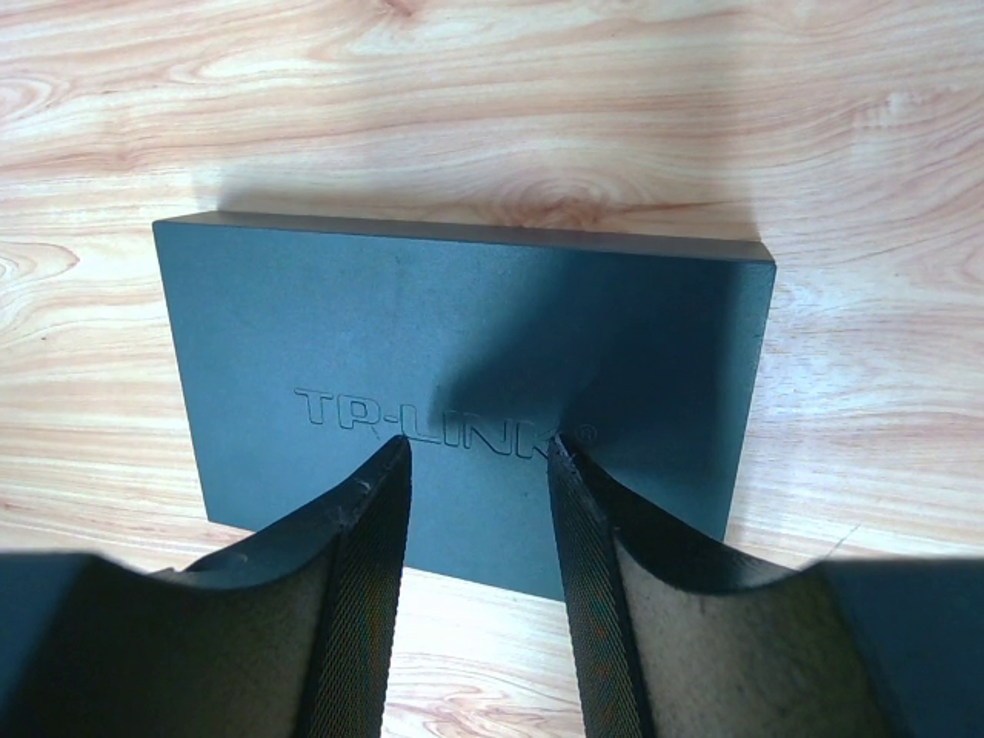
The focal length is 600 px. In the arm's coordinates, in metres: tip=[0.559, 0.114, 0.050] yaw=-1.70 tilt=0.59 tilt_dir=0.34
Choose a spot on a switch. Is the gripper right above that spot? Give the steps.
Switch: pixel (462, 339)
Going straight down, the gripper lands at: (486, 438)
Error right in the picture: about -0.006 m
Error up in the picture: about 0.026 m
Picture right, in the arm's axes = (cos(yaw), sin(yaw)) = (cos(-1.70), sin(-1.70)) = (-0.129, -0.992)
Picture up, in the arm's axes = (-sin(yaw), cos(yaw)) = (0.992, -0.129)
Move = error right * picture right + error up * picture up = -0.006 * (-0.129, -0.992) + 0.026 * (0.992, -0.129) = (0.027, 0.003) m
Target = tip + move = (0.559, 0.114) + (0.027, 0.003) = (0.586, 0.117) m
Length of the move = sqrt(0.027^2 + 0.003^2) = 0.027 m
Lined up (within 0.02 m)? 0.027 >= 0.02, so no
